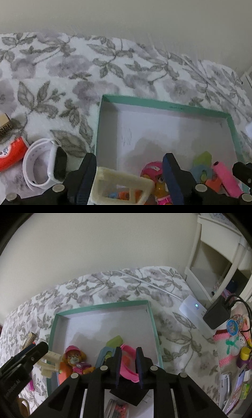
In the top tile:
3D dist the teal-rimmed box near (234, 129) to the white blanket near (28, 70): 15 in
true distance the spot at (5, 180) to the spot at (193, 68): 16 in
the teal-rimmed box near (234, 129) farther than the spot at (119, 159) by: 2 in
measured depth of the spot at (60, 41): 12 in
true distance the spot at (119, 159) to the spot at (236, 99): 13 in
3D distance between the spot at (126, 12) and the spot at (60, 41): 6 in
